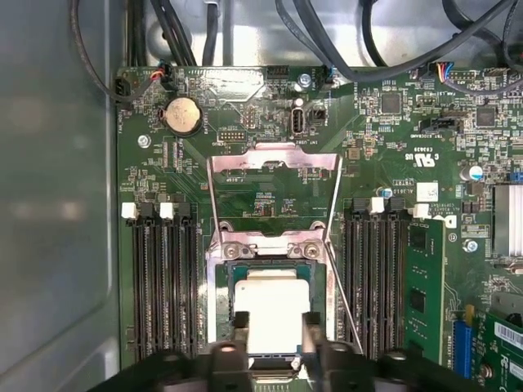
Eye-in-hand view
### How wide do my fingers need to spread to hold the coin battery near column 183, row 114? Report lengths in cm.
approx. 2.3 cm

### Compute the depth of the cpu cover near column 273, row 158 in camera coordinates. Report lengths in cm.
approx. 19.0 cm

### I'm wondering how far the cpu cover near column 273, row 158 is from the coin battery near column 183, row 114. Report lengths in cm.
approx. 5.7 cm

